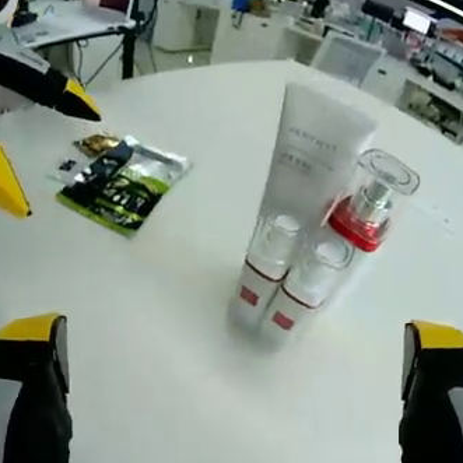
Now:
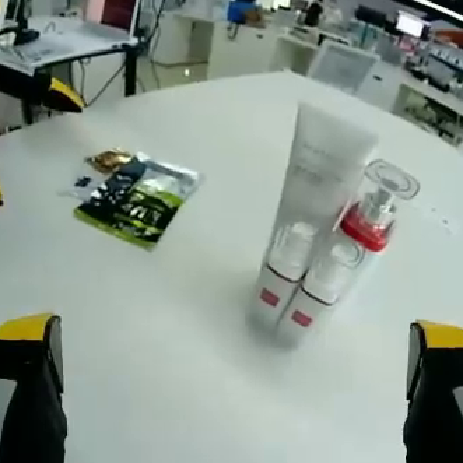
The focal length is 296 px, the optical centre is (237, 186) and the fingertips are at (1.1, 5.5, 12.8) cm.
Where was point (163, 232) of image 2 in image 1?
[144, 220]
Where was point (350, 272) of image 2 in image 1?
[336, 273]
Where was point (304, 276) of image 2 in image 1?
[285, 275]
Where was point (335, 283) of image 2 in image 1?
[318, 285]
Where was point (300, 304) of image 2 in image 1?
[281, 305]
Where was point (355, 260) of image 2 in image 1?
[343, 261]
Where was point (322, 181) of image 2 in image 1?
[311, 170]
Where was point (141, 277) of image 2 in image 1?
[121, 268]
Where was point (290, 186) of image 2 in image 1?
[275, 175]
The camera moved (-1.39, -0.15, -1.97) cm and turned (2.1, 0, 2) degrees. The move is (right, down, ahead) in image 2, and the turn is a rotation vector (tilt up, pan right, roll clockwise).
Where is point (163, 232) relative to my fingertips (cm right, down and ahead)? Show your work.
In image 1: (144, 220)
Lens distortion: small
Without the rotation = (144, 220) rotated by (-2.1, 0, -2) degrees = (145, 234)
Shift in x = 145 − 163 = -18 px
Pixels from centre = 145 − 237 = -92 px
Depth = (focal length × move right − pixels from centre × move ahead) / shift = (296 × (-1.39) − (-92) × (-1.97)) / (-18) = (-411.44 − 181.24) / (-18) = -592.68 / (-18) = 32.9 cm
Right of the camera ≈ -8.5 cm
Down from the camera ≈ 5.3 cm
Offset = (right, down, depth) − fingertips = (-8.5, 5.3, 32.9) − (1.1, 5.5, 12.8) = (-9.6, -0.2, 20.1) cm
Would closing now pinch that exact spot? no
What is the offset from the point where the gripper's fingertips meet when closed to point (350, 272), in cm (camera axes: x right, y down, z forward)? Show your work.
In image 1: (336, 273)
Lens distortion: too large to triangulate
Estimated depth ≈ 16.7 cm
Right of the camera ≈ 6.9 cm
Down from the camera ≈ 5.2 cm
Offset = (right, down, depth) − fingertips = (6.9, 5.2, 16.7) − (1.1, 5.5, 12.8) = (5.8, -0.3, 3.9) cm
Would closing now pinch that exact spot? no
